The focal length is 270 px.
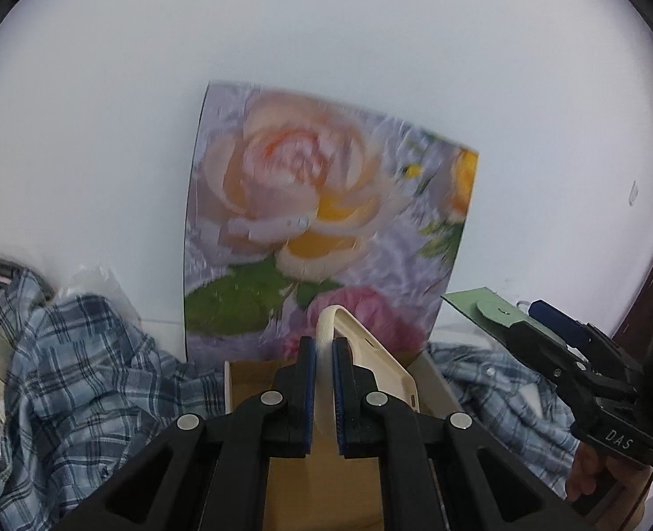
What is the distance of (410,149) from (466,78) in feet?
0.458

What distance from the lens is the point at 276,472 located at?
0.190 metres

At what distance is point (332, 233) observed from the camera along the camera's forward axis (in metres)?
0.257

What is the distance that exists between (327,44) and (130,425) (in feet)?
1.318

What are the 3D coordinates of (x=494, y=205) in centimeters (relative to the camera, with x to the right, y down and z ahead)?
(25.5, -9.2, 34.9)

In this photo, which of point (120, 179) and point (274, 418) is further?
point (120, 179)

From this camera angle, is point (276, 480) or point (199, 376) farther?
point (199, 376)

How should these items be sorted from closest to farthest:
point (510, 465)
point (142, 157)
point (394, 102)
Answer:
point (510, 465), point (142, 157), point (394, 102)

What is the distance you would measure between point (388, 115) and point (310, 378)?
0.801ft

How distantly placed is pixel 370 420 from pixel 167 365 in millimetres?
265

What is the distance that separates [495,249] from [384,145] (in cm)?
29.2

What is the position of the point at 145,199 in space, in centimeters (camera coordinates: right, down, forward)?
(-18.8, -7.0, 23.2)

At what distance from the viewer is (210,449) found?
60 millimetres

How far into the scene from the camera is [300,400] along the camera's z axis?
0.252ft

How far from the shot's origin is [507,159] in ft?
1.023

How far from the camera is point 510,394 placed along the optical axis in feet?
0.948

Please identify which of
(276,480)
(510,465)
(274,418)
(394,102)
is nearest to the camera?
(510,465)

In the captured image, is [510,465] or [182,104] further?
[182,104]

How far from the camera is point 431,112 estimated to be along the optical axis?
256 millimetres

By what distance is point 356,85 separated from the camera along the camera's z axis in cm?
22.6

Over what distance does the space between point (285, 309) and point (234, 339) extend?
64 mm

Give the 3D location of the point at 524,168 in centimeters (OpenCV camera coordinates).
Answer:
(31.4, -15.6, 32.7)

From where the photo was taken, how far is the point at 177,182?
0.233 meters
